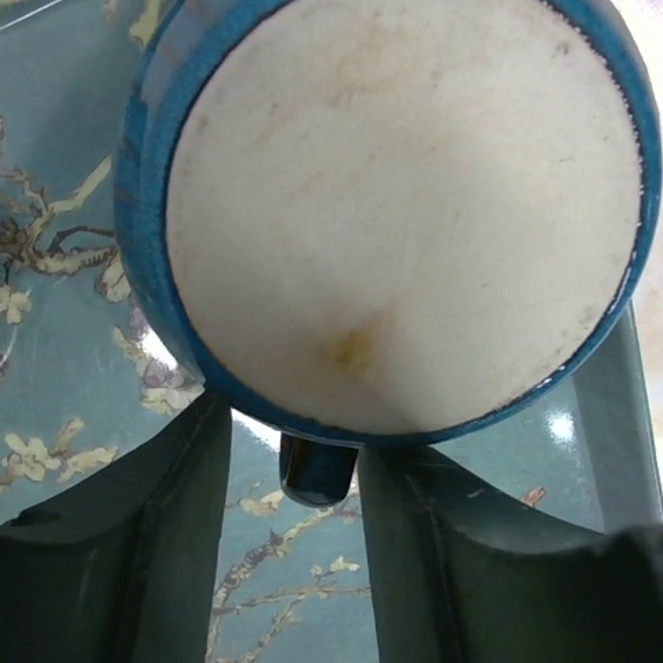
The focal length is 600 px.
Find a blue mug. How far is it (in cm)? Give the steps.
Pixel: (397, 206)
Edges: (119, 223), (655, 223)
Size in pixels = 655 − 119 = 536 px
Real size ≈ 7.2 cm
Depth = focal length × real size ÷ size in pixels = 600 × 7.2 ÷ 536 = 8.1 cm
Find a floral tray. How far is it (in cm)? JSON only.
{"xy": [39, 346], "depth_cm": 15.2}
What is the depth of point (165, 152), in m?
0.07
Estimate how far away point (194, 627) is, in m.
0.10
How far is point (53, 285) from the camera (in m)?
0.15
